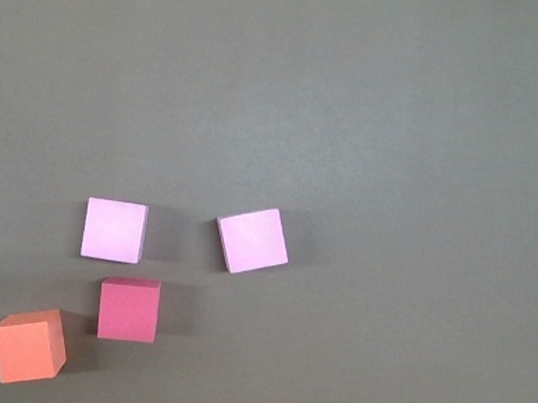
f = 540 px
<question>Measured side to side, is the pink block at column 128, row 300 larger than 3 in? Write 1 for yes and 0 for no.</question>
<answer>0</answer>
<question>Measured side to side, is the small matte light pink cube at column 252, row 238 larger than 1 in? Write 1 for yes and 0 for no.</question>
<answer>1</answer>
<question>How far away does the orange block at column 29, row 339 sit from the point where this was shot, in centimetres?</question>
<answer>56.7</answer>
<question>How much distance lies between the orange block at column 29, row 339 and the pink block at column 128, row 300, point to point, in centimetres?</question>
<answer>11.2</answer>
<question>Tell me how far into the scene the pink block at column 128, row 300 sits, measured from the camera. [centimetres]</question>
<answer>56.9</answer>
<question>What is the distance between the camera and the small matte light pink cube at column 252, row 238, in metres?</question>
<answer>0.566</answer>
